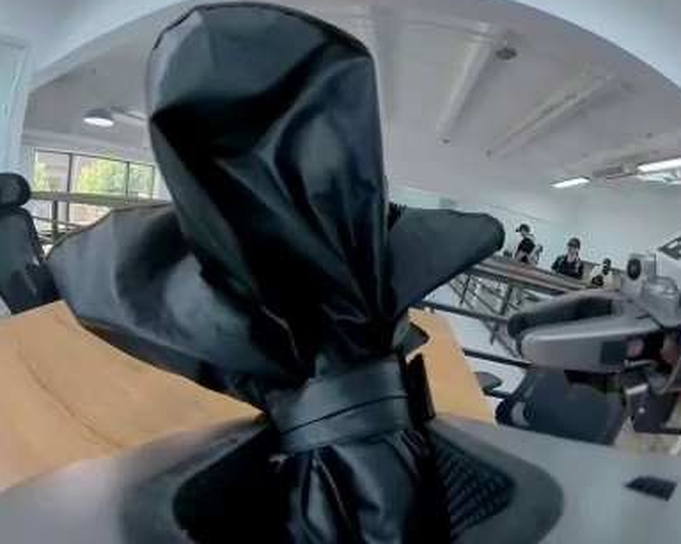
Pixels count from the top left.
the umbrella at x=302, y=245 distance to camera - 3.3 in
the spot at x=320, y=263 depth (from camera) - 3.4 in
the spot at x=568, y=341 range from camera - 5.8 in
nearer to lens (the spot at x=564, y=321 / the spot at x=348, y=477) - the spot at x=348, y=477
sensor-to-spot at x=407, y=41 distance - 117.7 in
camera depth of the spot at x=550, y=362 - 6.1 in
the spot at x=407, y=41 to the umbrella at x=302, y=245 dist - 173.3 in
